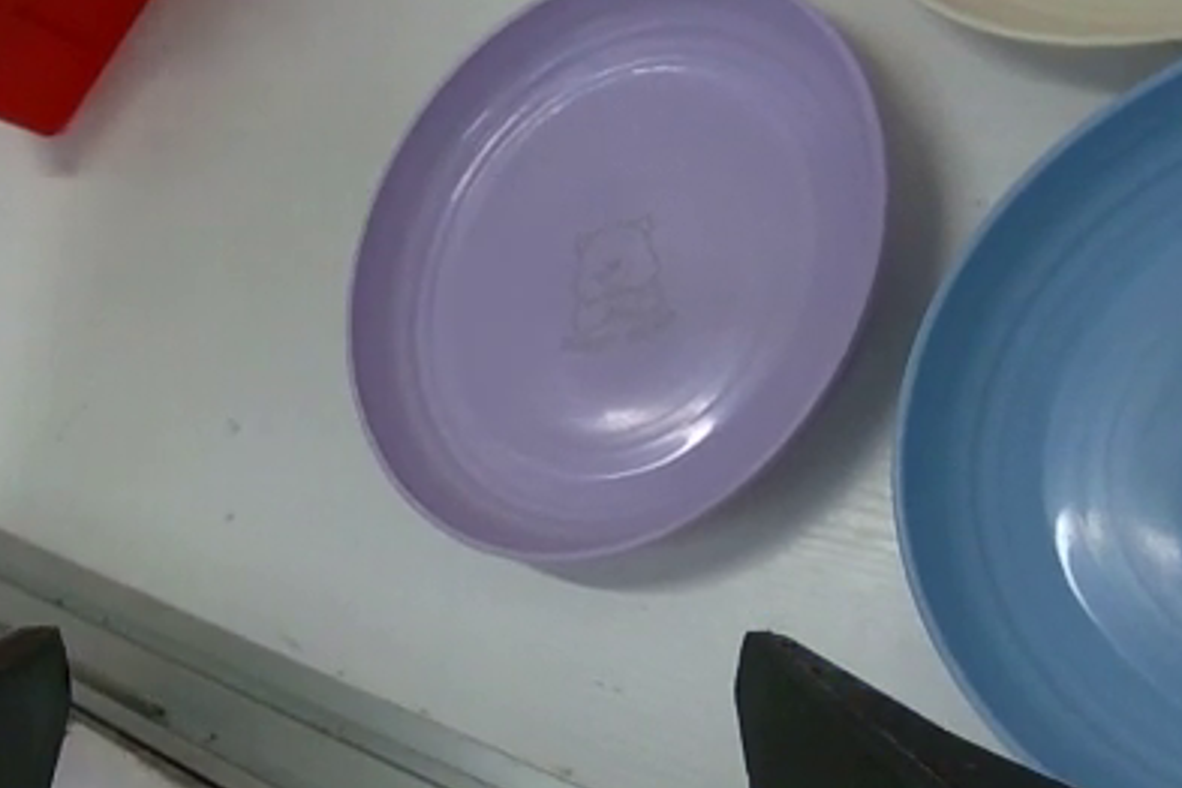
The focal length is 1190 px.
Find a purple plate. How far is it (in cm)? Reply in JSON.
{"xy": [627, 236], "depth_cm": 39.5}
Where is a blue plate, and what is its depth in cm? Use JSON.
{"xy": [1141, 446], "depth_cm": 28.7}
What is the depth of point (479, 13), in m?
0.455
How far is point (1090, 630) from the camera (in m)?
0.287
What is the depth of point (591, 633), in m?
0.380
